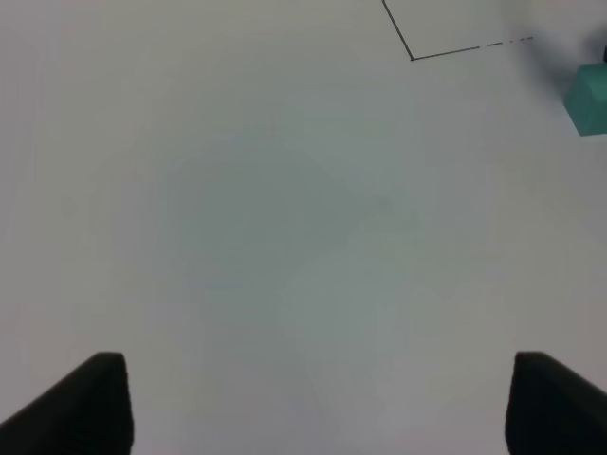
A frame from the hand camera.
**Question:** Range to the teal block at pixel (x=590, y=100)?
**Answer:** Along the camera's viewing axis, the teal block at pixel (x=590, y=100) is 0.467 metres out.

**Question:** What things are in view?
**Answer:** A pale surface with thin black lines, a teal object at the right edge, and two dark gripper fingers at the bottom.

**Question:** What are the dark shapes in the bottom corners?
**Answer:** They look like the two fingers of the gripper.

**Question:** Need to know how much deeper the point at (x=560, y=126) is than the point at (x=547, y=311).
**Answer:** Measured from the camera, the point at (x=560, y=126) sits behind the point at (x=547, y=311) by 0.098 metres.

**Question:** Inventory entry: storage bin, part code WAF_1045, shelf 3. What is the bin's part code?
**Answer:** WAF_1045

**Question:** Which sits in front relative to the camera, the point at (x=162, y=313) or the point at (x=474, y=151)?
**Answer:** The nearer to the camera, of the point at (x=162, y=313) and the point at (x=474, y=151), is the point at (x=162, y=313).

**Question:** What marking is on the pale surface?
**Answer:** Thin black lines meet at a corner, and one of them has gaps in it.

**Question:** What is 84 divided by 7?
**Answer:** 84 divided by 7 is 12.

**Question:** how far away is the point at (x=585, y=268) from the camera in this shot
**Answer:** Along the camera's viewing axis, the point at (x=585, y=268) is 0.406 metres out.

